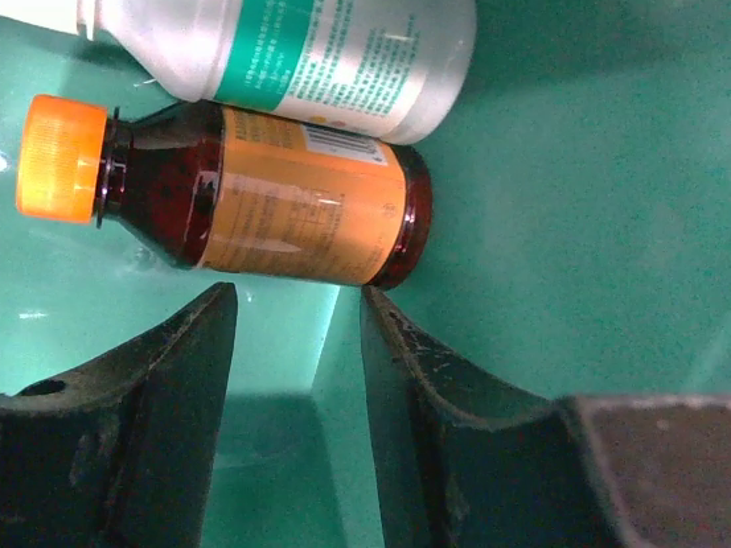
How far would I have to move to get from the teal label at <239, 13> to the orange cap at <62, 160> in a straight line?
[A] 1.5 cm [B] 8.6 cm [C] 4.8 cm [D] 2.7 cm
[C]
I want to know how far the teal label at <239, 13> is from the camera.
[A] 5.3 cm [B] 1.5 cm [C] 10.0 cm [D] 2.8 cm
[C]
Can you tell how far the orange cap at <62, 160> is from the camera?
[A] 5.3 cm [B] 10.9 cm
[B]
